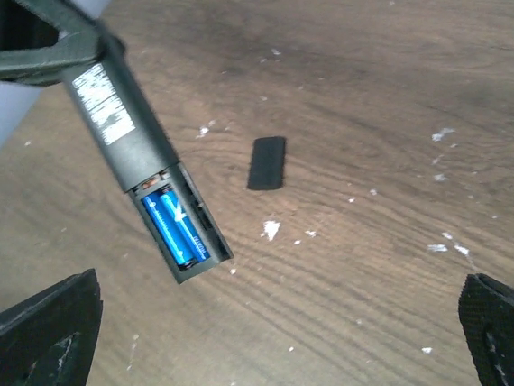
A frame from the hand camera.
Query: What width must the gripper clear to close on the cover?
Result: 4.0 cm
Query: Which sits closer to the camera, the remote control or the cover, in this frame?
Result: The remote control
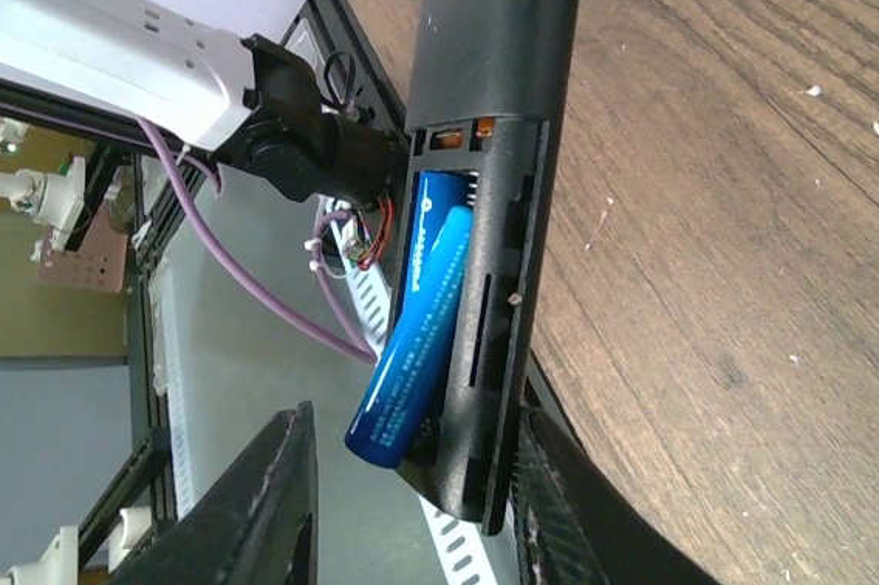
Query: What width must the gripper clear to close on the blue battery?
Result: 1.0 cm
